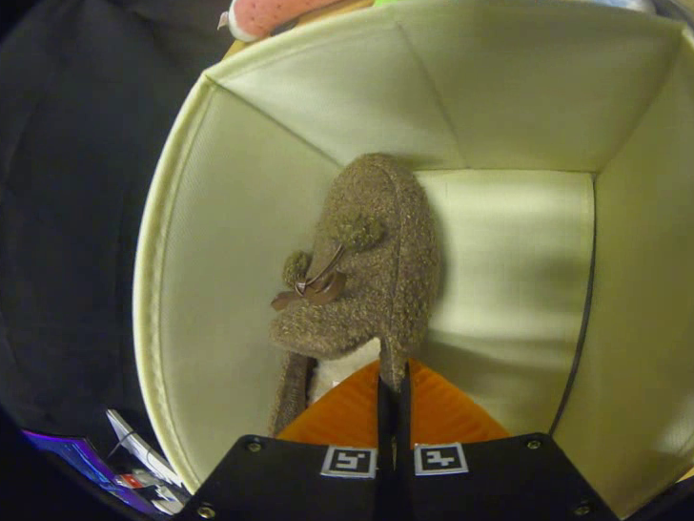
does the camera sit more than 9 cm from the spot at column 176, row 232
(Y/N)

Y

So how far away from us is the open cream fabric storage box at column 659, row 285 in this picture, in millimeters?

75 mm

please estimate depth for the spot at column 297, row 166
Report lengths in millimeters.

176 mm

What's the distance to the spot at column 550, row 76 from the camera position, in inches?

3.1 in

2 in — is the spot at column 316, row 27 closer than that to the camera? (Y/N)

N

